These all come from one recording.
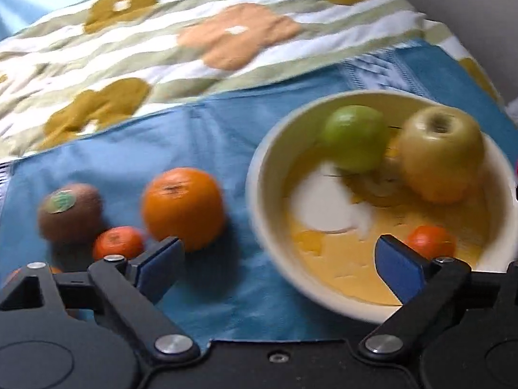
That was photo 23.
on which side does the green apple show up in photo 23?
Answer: Right.
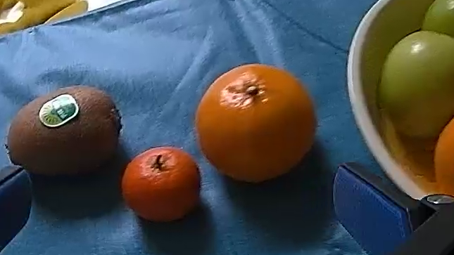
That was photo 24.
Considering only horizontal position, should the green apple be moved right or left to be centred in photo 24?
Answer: Left.
